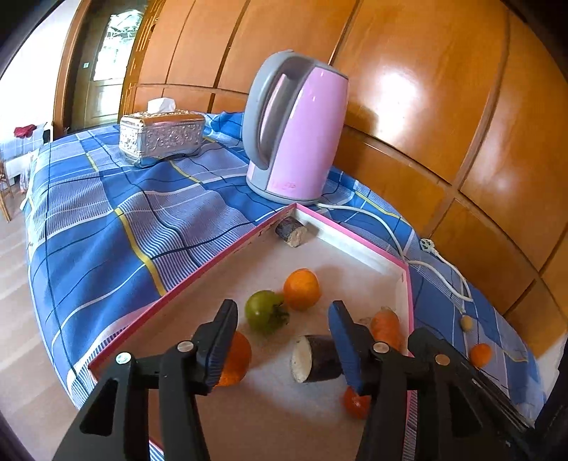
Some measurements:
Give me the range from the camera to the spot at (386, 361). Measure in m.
0.066

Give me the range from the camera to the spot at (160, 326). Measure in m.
0.130

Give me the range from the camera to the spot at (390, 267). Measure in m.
0.273

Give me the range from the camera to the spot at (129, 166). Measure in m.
0.326

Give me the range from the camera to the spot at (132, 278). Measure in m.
0.151

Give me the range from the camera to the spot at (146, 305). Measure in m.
0.142

